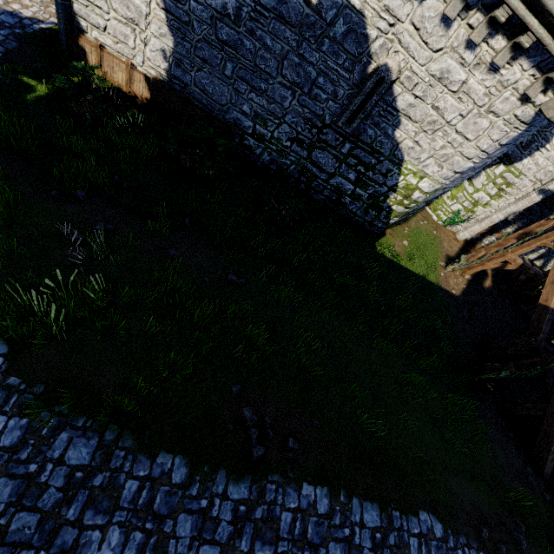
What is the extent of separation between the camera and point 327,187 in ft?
41.2

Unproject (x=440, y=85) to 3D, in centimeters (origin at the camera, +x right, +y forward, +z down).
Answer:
(509, 863, -597)

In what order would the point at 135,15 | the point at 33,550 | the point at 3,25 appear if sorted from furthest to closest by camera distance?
1. the point at 3,25
2. the point at 135,15
3. the point at 33,550

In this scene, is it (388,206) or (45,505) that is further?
(388,206)

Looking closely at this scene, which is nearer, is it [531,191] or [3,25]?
[3,25]

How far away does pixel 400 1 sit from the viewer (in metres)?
7.30

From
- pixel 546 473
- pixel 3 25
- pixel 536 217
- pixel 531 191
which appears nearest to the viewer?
pixel 3 25

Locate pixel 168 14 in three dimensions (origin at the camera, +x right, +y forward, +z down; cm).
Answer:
(-331, 850, -805)

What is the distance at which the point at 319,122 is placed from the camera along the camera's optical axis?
10.3 m

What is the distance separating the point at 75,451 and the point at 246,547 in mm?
3351

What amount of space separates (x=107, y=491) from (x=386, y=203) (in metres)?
13.2

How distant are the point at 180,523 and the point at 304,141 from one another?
1174 centimetres

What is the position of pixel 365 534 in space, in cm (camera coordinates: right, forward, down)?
(172, 541, 500)

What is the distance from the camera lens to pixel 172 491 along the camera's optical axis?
4.83m

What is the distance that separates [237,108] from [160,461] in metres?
11.1

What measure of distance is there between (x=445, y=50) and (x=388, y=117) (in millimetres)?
2171

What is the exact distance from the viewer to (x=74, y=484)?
4.53m

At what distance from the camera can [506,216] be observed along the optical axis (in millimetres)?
15975

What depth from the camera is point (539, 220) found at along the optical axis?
16.4 m

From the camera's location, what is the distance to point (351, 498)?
18.5ft

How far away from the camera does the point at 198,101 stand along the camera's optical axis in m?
10.5

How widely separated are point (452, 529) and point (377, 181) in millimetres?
11205
